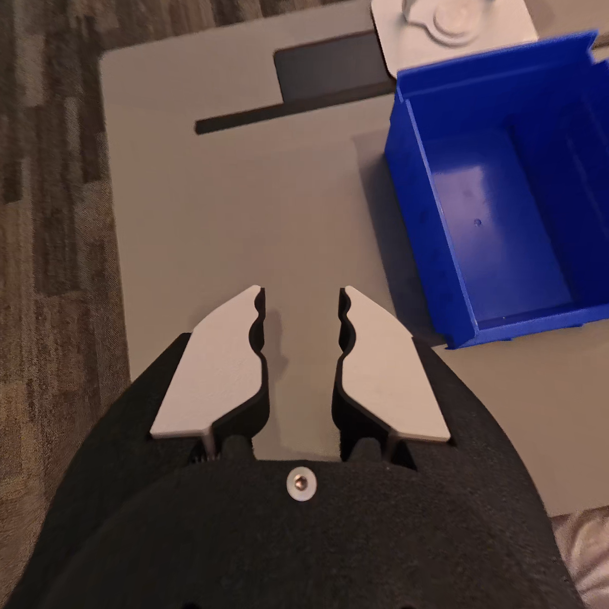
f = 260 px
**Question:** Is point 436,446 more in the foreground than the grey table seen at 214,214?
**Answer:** yes

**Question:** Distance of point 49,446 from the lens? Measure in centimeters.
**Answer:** 100.5 centimeters

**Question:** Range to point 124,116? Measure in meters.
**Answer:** 0.387 meters

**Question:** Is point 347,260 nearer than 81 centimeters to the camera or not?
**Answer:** yes

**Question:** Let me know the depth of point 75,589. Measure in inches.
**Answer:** 1.5 inches

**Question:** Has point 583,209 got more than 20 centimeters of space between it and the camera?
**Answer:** yes

